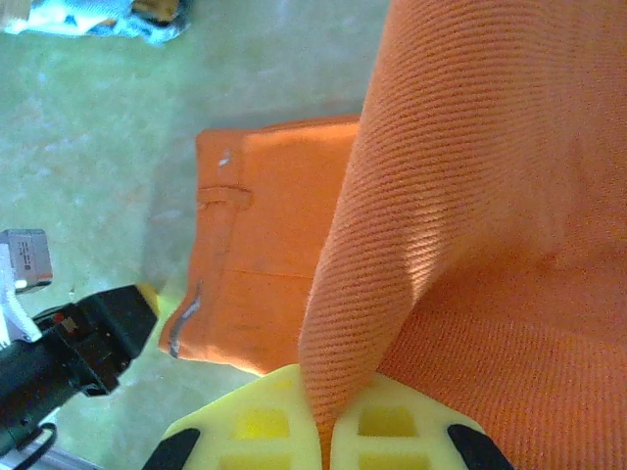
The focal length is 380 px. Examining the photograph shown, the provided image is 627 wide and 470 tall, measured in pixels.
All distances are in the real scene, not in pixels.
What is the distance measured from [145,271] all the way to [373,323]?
0.331m

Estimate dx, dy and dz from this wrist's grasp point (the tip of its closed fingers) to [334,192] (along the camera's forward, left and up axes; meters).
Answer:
(0.182, -0.011, 0.067)

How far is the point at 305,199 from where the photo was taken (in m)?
0.281

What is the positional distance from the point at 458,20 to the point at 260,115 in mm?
256

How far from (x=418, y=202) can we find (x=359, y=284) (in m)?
0.019

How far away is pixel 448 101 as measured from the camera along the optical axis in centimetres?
7.2

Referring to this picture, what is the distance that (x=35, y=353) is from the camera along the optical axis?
254mm

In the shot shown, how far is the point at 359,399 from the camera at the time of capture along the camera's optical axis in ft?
0.237

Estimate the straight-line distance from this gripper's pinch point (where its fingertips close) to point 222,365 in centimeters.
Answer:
26.7

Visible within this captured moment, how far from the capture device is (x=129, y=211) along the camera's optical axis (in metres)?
0.358

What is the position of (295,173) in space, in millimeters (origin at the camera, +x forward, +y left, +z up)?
(286, 16, 46)

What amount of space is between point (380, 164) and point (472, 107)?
0.070ft

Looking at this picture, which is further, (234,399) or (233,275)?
(233,275)

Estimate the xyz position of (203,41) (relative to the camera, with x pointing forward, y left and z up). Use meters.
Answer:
(0.323, 0.097, 0.166)

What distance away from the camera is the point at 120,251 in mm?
364

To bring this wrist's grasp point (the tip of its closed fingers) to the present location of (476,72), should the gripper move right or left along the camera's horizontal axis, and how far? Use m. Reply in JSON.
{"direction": "right", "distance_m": 0.029}

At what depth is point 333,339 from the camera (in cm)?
7.2

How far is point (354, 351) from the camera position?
72mm

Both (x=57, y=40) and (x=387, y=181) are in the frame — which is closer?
(x=387, y=181)

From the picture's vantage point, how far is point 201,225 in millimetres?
323

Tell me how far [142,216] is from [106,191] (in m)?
0.050

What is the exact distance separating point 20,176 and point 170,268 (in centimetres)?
21.3

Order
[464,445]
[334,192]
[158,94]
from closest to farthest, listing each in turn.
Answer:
[464,445] → [334,192] → [158,94]

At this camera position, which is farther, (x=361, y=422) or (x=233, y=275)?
(x=233, y=275)

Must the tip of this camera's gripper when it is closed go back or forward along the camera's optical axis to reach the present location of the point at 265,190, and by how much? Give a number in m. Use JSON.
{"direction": "forward", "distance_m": 0.201}

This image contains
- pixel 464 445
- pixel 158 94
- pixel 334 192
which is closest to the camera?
pixel 464 445

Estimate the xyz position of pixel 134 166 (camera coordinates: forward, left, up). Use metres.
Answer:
(0.353, 0.169, 0.064)
